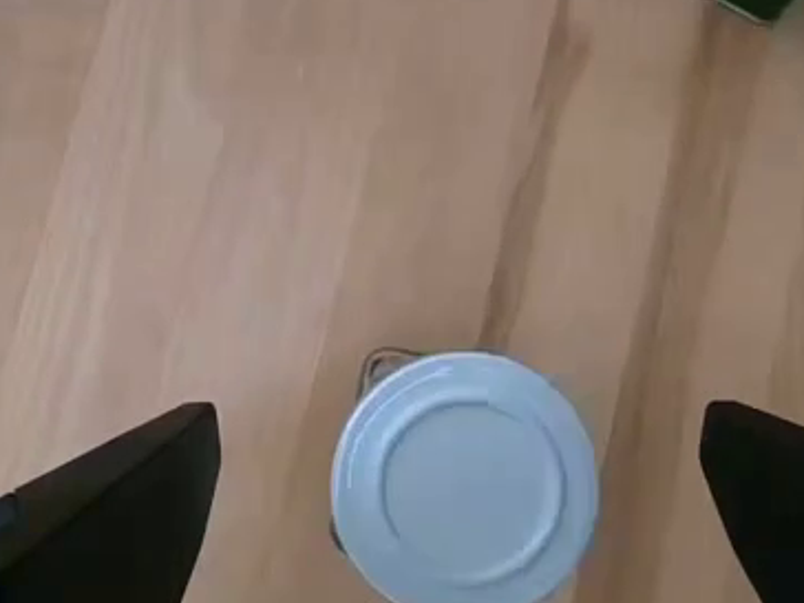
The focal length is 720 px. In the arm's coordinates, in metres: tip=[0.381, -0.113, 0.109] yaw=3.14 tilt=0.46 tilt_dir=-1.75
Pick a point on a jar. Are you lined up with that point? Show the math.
Jar: pixel (469, 487)
Spot straight below the gripper: (447, 440)
Error right in the image ≈ 0.004 m
Error up in the image ≈ -0.007 m
Image right, in the arm's axes = (cos(yaw), sin(yaw)) = (cos(3.14), sin(3.14)) = (-1.000, 0.002)
Image up, in the arm's axes = (-sin(yaw), cos(yaw)) = (-0.002, -1.000)
Move = error right × image right + error up × image up = 0.004 × (-1.000, 0.002) + (-0.007) × (-0.002, -1.000) = (-0.004, 0.007) m
New position = tip + move = (0.381, -0.113) + (-0.004, 0.007) = (0.377, -0.106) m
Distance to move = √((-0.004)² + 0.007²) = 0.008 m
Lined up (within 0.02 m)? 0.008 < 0.02, so yes
